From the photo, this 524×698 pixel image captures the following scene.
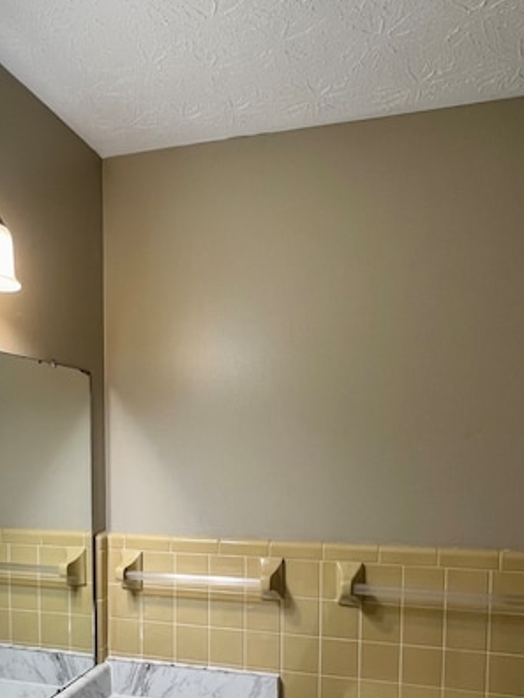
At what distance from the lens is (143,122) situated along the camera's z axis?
1.76 m

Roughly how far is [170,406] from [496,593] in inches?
41.1

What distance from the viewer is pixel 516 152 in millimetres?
1680

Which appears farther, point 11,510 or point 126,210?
point 126,210

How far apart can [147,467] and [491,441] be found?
0.97 m

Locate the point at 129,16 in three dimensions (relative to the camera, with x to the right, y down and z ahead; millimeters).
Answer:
(-285, -656, 1389)

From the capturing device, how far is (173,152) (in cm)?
188

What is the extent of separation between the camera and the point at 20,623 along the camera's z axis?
132cm

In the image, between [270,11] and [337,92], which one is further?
[337,92]

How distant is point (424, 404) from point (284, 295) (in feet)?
1.61

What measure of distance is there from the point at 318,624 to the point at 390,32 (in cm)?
142

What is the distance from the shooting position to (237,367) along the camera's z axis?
5.60 feet

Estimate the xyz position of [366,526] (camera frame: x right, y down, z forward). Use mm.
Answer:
(287, 504, 1555)

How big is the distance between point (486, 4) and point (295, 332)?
0.78 m

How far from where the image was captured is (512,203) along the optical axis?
5.43 ft

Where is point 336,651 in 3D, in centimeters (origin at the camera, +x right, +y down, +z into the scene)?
(21, 85, 148)

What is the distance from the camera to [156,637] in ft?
5.18

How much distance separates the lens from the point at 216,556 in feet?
5.24

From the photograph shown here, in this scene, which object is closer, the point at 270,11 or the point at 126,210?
the point at 270,11

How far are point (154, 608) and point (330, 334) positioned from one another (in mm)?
958

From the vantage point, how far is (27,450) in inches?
57.9
